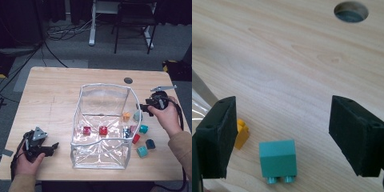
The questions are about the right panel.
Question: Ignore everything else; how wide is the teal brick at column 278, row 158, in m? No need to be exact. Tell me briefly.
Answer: roughly 0.03 metres

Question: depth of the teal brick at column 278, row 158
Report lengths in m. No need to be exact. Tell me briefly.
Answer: About 0.15 metres from the camera.

